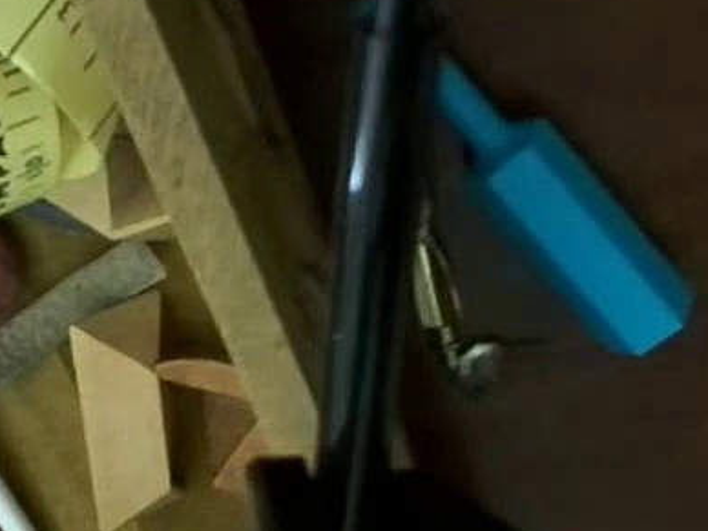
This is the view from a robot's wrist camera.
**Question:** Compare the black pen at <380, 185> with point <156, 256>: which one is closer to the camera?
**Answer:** black pen at <380, 185>

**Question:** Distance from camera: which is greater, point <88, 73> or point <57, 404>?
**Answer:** point <57, 404>

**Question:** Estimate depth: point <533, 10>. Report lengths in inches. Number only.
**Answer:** 13

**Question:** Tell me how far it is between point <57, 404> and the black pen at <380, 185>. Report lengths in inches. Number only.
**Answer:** 9

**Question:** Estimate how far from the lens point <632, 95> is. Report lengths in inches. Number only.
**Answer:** 14

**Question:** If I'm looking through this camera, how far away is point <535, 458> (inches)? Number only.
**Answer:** 16

